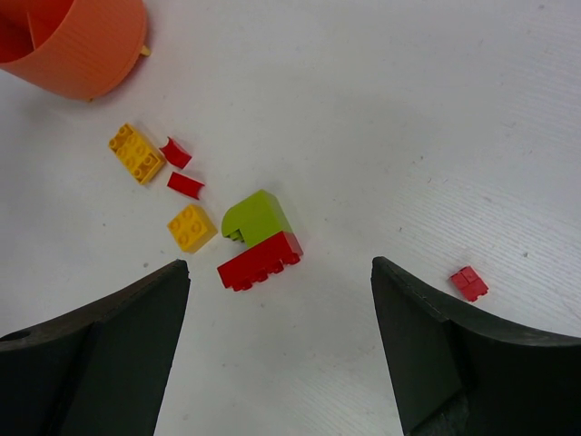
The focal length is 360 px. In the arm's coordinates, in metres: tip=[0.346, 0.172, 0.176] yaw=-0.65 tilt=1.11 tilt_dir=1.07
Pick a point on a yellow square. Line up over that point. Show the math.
Yellow square: pixel (192, 228)
Going straight down, the gripper lands at: (342, 281)
Gap right in the image ~ -0.128 m
Gap up in the image ~ 0.048 m
Image right, in the arm's axes = (cos(yaw), sin(yaw)) = (cos(-0.65), sin(-0.65)) = (0.796, -0.605)
Image up, in the arm's axes = (-sin(yaw), cos(yaw)) = (0.605, 0.796)
Move = gap right * image right + gap up * image up = -0.128 * (0.796, -0.605) + 0.048 * (0.605, 0.796) = (-0.073, 0.116) m
Target = tip + move = (0.346, 0.172) + (-0.073, 0.116) = (0.273, 0.288) m
Distance to move = sqrt((-0.073)**2 + 0.116**2) = 0.137 m
Lined up already (within 0.02 m)? 0.137 >= 0.02, so no
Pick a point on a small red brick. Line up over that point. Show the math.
Small red brick: pixel (469, 282)
Going straight down, the gripper lands at: (342, 281)
Gap right in the image ~ 0.091 m
Gap up in the image ~ -0.005 m
Image right, in the arm's axes = (cos(yaw), sin(yaw)) = (cos(-0.65), sin(-0.65)) = (0.796, -0.605)
Image up, in the arm's axes = (-sin(yaw), cos(yaw)) = (0.605, 0.796)
Move = gap right * image right + gap up * image up = 0.091 * (0.796, -0.605) + (-0.005) * (0.605, 0.796) = (0.069, -0.059) m
Target = tip + move = (0.346, 0.172) + (0.069, -0.059) = (0.415, 0.113) m
Distance to move = sqrt(0.069**2 + (-0.059)**2) = 0.091 m
Lined up already (within 0.02 m)? 0.091 >= 0.02, so no
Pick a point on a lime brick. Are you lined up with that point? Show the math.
Lime brick: pixel (256, 217)
Going straight down, the gripper lands at: (342, 281)
Gap right in the image ~ -0.061 m
Gap up in the image ~ 0.050 m
Image right, in the arm's axes = (cos(yaw), sin(yaw)) = (cos(-0.65), sin(-0.65)) = (0.796, -0.605)
Image up, in the arm's axes = (-sin(yaw), cos(yaw)) = (0.605, 0.796)
Move = gap right * image right + gap up * image up = -0.061 * (0.796, -0.605) + 0.050 * (0.605, 0.796) = (-0.018, 0.077) m
Target = tip + move = (0.346, 0.172) + (-0.018, 0.077) = (0.328, 0.249) m
Distance to move = sqrt((-0.018)**2 + 0.077**2) = 0.079 m
Lined up (within 0.02 m)? 0.079 >= 0.02, so no
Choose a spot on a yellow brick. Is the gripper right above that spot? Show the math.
Yellow brick: pixel (137, 153)
Going straight down, the gripper lands at: (342, 281)
Gap right in the image ~ -0.190 m
Gap up in the image ~ 0.127 m
Image right, in the arm's axes = (cos(yaw), sin(yaw)) = (cos(-0.65), sin(-0.65)) = (0.796, -0.605)
Image up, in the arm's axes = (-sin(yaw), cos(yaw)) = (0.605, 0.796)
Move = gap right * image right + gap up * image up = -0.190 * (0.796, -0.605) + 0.127 * (0.605, 0.796) = (-0.074, 0.216) m
Target = tip + move = (0.346, 0.172) + (-0.074, 0.216) = (0.272, 0.388) m
Distance to move = sqrt((-0.074)**2 + 0.216**2) = 0.228 m
Lined up (within 0.02 m)? 0.228 >= 0.02, so no
